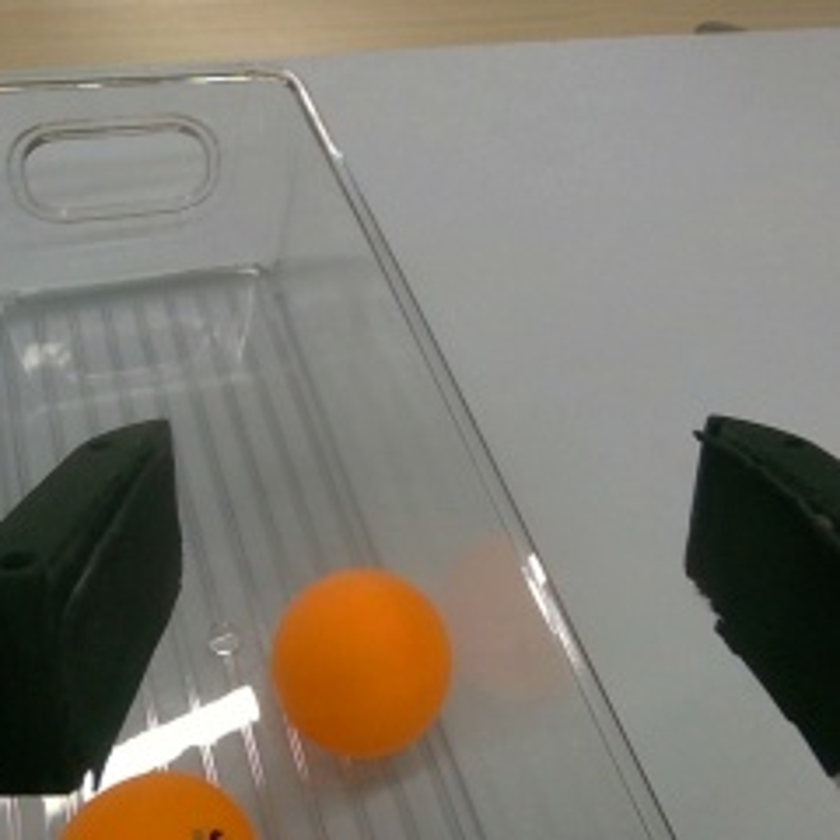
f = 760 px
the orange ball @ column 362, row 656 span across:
37 millimeters
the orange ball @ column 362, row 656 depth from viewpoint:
155 millimeters
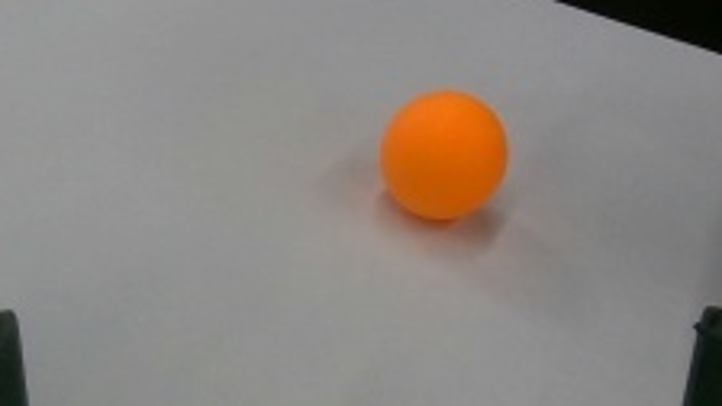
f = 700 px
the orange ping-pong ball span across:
39 millimeters
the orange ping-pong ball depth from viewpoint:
208 millimeters
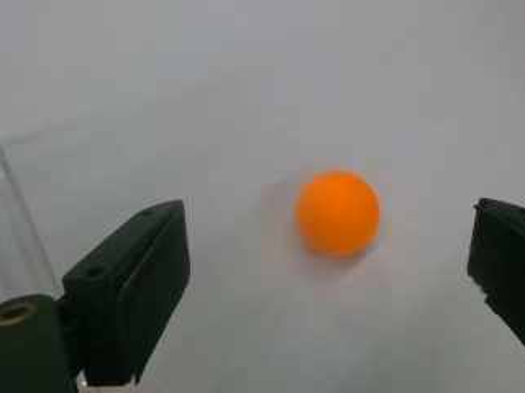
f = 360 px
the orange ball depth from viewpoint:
154 millimeters
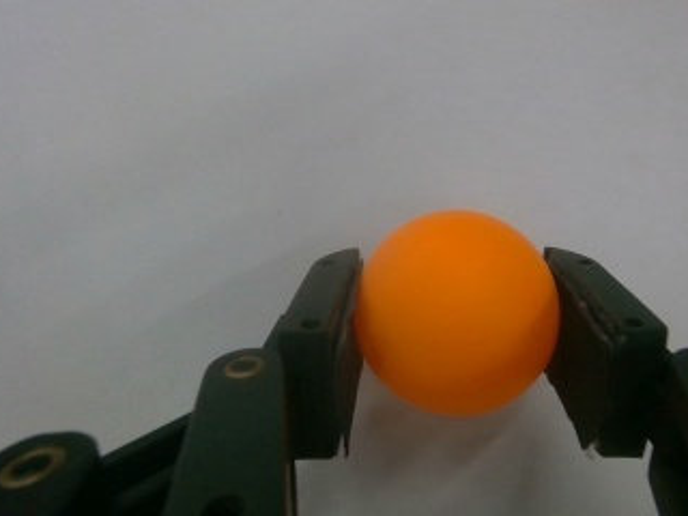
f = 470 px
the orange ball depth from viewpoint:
76 millimeters
